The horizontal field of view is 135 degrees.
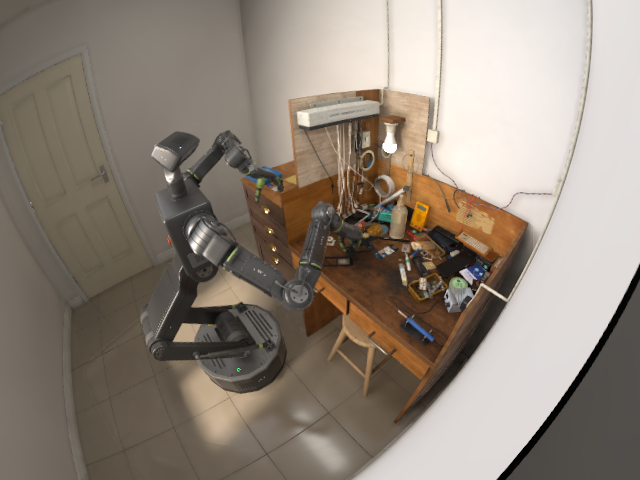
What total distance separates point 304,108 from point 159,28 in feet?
5.45

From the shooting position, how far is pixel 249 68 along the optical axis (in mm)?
1920

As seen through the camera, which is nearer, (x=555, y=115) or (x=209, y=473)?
(x=555, y=115)

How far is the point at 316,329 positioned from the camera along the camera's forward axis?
5.462 feet

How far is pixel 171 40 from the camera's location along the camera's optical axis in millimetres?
1456

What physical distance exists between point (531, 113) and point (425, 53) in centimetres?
47.2

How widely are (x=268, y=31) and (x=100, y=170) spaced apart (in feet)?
5.40

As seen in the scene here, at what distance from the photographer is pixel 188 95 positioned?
1.79 m

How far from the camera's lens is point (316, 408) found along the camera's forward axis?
4.156ft

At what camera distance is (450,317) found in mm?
818

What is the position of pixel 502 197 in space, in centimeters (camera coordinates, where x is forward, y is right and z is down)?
(86.7, 69.9, -16.3)

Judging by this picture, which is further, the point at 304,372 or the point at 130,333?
the point at 130,333

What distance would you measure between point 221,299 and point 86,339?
1.30m

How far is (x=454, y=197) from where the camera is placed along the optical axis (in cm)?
102.5

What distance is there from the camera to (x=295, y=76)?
152.8 cm

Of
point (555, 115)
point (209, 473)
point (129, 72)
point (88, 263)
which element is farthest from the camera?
point (88, 263)

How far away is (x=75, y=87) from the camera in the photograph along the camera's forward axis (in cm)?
115.6

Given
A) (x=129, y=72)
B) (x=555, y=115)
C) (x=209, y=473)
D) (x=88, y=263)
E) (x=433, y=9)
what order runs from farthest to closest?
(x=88, y=263) → (x=129, y=72) → (x=209, y=473) → (x=433, y=9) → (x=555, y=115)

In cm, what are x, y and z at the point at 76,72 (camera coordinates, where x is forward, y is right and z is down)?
(110.3, -174.4, -120.0)

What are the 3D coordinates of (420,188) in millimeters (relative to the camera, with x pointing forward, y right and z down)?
(1160, 457, -234)

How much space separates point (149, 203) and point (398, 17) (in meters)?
2.22

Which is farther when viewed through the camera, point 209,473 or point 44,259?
point 44,259

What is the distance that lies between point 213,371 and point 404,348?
975 mm
